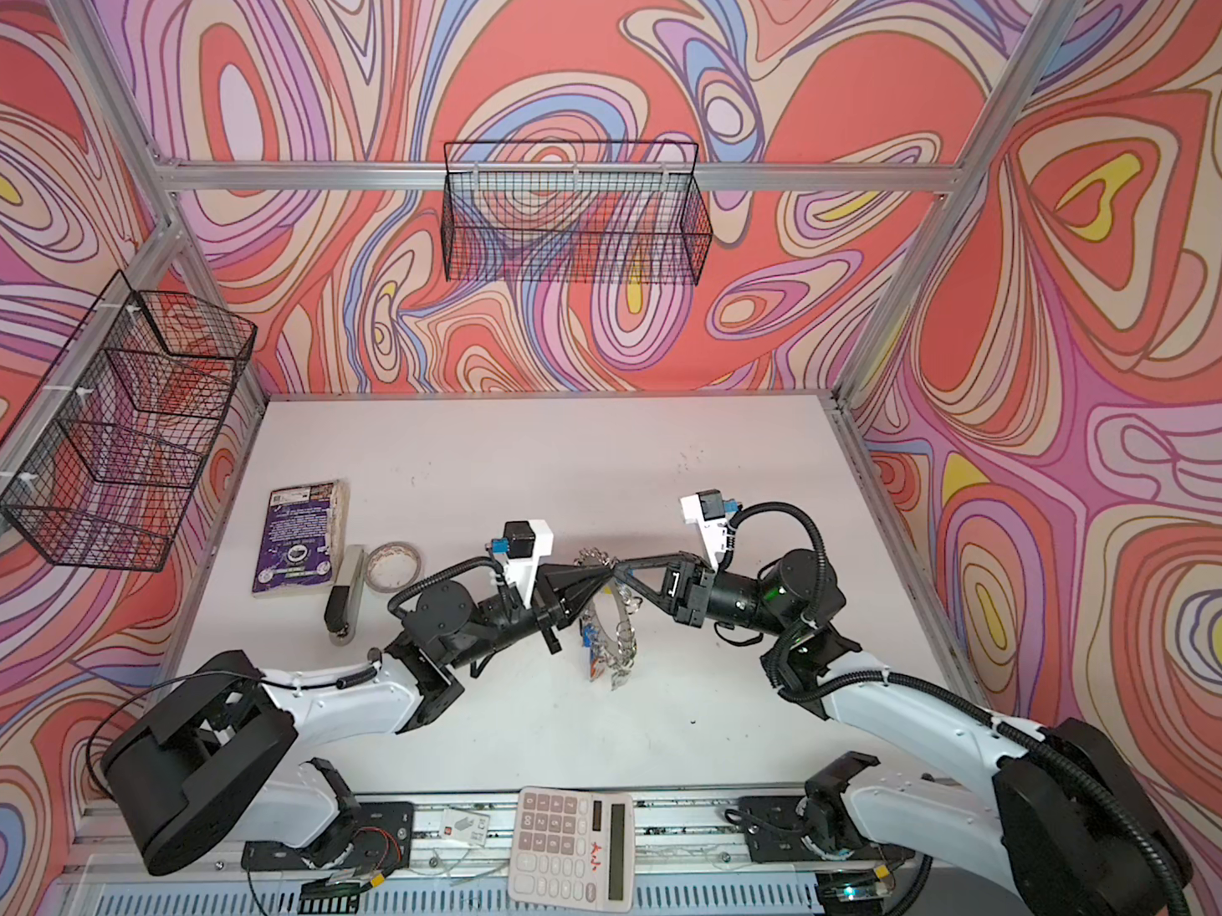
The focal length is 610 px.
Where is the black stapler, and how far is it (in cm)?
(340, 613), 86.5 cm
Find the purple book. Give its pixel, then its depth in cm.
(300, 550), 97.5 cm
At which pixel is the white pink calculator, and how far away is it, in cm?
(570, 848), 72.0 cm
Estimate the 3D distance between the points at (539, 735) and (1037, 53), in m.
1.113
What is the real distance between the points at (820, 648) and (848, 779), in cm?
14.5
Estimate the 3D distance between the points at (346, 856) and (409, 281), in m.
0.860
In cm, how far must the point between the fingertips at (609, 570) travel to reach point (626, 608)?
4.6
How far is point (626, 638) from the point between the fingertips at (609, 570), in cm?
7.9
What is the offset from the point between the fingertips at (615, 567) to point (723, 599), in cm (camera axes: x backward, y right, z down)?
4.0, 11.3, 2.8
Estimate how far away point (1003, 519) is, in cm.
86.2
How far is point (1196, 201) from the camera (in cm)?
62.1
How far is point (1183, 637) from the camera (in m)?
0.630
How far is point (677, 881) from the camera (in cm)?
72.3
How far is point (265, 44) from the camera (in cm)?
81.2
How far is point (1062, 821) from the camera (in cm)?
41.6
